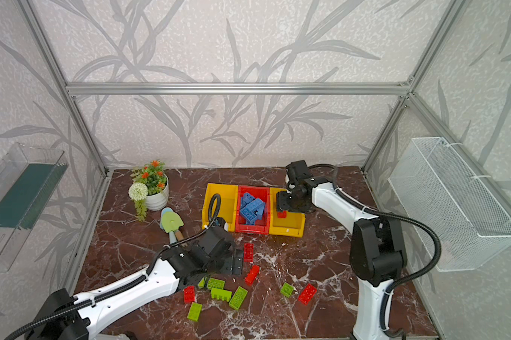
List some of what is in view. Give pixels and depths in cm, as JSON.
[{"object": "blue brick", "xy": [249, 216], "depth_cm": 101.4}, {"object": "red brick", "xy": [307, 294], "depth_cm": 86.0}, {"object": "small green brick", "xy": [287, 289], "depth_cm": 87.3}, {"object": "green brick diagonal", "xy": [238, 298], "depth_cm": 85.2}, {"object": "red brick", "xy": [248, 248], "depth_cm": 96.4}, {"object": "red brick", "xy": [252, 275], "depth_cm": 89.3}]
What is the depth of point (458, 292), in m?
0.80
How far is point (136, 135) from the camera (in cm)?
113.7
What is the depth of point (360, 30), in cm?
84.4
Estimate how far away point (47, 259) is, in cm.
90.0
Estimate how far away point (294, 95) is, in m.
1.02
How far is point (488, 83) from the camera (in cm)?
71.1
